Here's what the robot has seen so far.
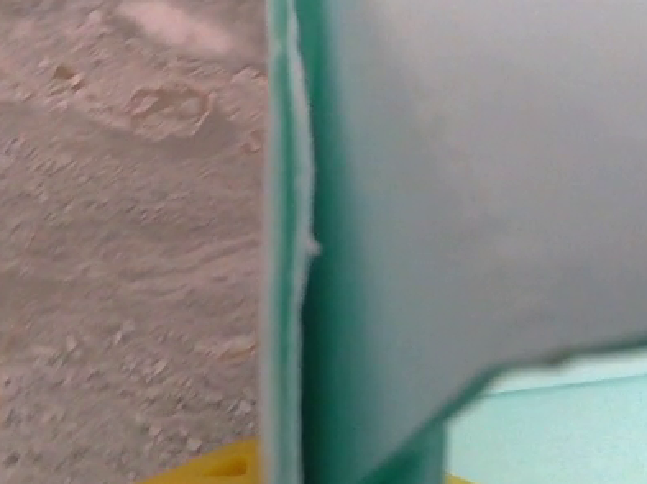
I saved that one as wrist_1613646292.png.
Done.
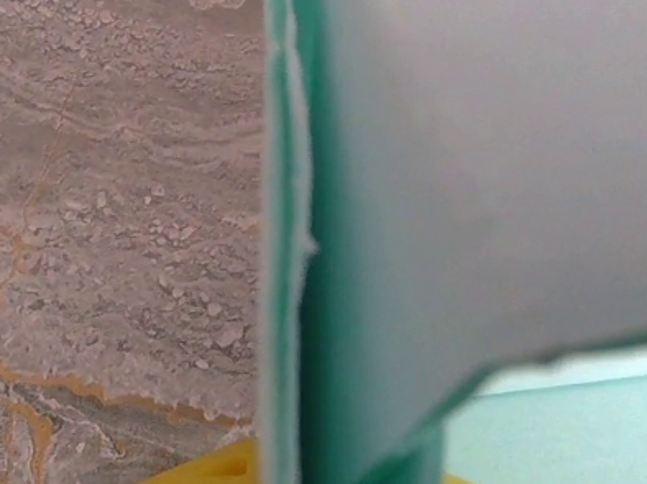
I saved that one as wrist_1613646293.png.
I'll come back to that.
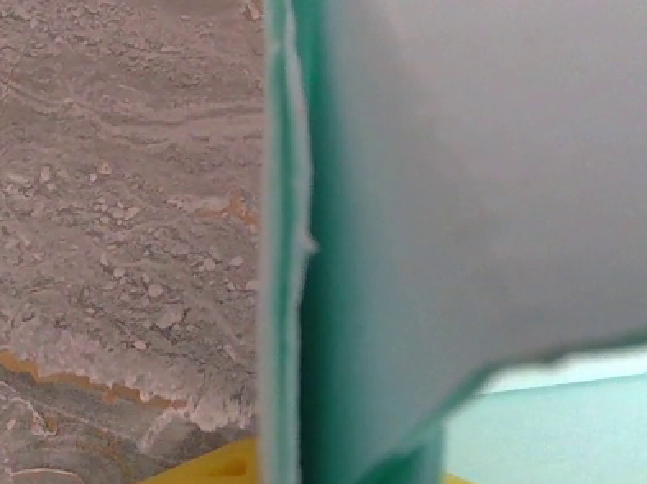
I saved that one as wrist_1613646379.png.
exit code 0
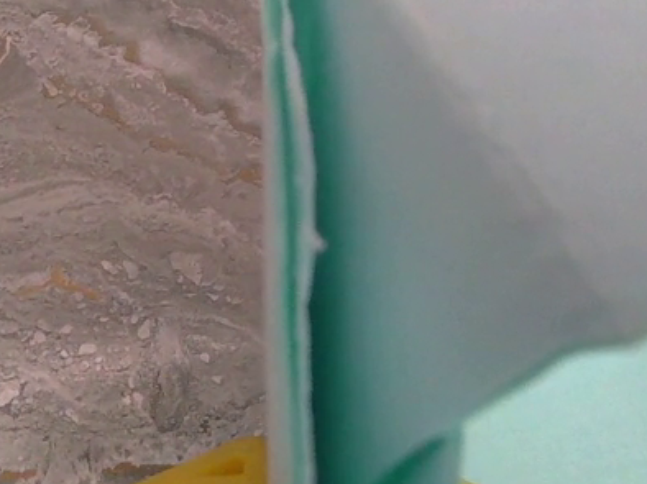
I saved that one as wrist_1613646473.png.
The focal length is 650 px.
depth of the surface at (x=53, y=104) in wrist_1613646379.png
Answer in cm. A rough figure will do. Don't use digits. fifteen centimetres
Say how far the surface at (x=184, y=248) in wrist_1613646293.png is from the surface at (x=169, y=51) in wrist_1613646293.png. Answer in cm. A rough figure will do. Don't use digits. five centimetres
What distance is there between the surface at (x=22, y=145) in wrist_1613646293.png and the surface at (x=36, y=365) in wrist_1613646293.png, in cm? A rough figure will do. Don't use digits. five centimetres
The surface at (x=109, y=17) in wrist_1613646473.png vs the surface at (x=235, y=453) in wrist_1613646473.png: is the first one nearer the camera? no
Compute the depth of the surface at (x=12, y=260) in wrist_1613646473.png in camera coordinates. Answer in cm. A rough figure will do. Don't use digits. seventeen centimetres
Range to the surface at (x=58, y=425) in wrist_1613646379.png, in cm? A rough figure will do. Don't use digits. fifteen centimetres
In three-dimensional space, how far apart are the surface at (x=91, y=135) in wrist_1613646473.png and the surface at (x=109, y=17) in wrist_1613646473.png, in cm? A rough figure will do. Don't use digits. four centimetres
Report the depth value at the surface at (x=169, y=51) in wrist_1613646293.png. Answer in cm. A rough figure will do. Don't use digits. sixteen centimetres
